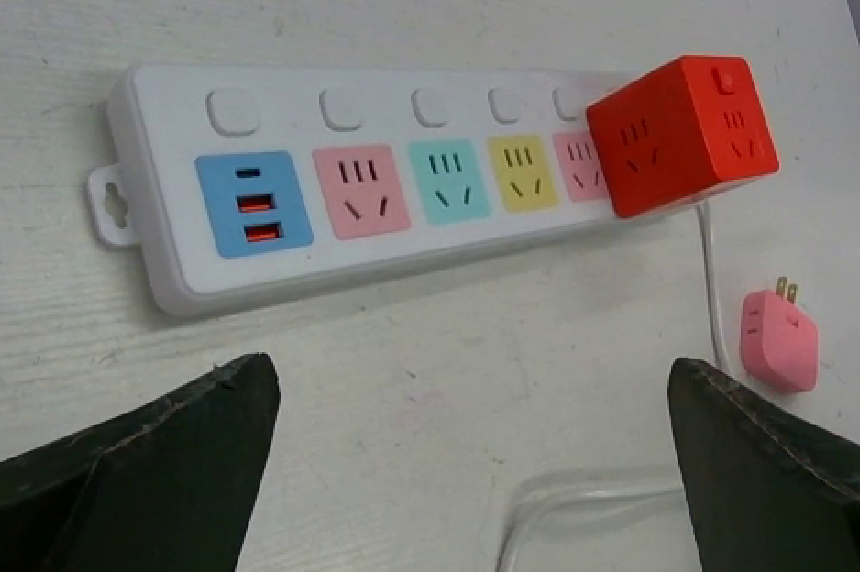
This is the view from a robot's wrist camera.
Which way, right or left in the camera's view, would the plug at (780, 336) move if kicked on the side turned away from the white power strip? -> left
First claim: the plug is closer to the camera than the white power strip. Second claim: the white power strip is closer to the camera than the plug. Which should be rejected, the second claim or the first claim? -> the first claim
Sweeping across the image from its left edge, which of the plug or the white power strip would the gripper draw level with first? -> the white power strip
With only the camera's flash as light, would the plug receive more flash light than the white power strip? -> no
